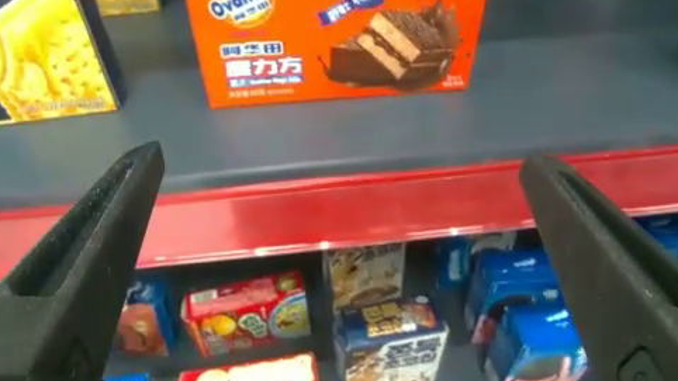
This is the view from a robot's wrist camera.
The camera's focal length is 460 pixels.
camera-to-point at 332,107 distance: 28.5cm
pixel of the red edge strip: 320,217
3D dist the point at 187,180 to the point at 456,295: 47.9cm
